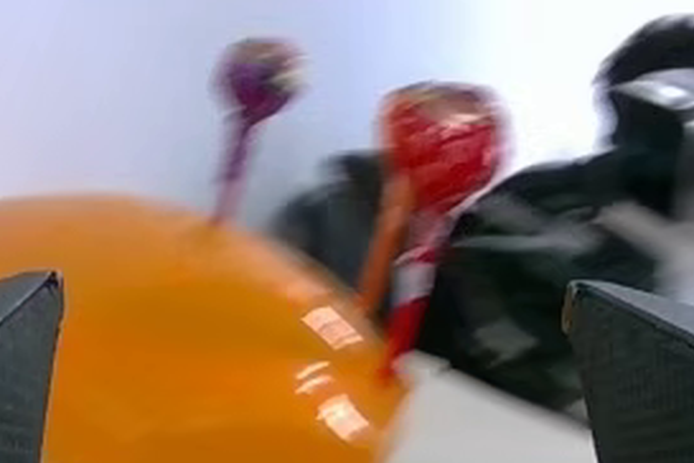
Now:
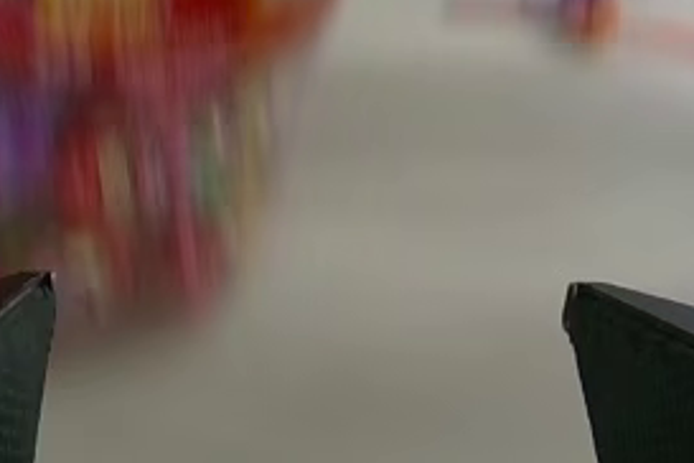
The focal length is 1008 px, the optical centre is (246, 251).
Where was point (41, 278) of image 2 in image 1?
on the gripper
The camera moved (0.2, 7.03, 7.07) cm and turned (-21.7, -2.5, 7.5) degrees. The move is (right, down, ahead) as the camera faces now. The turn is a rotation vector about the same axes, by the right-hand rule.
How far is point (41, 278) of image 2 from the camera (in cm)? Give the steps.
Match in image 1: it moves with the camera, so can't triangulate
Estimated depth ≈ 10.0 cm
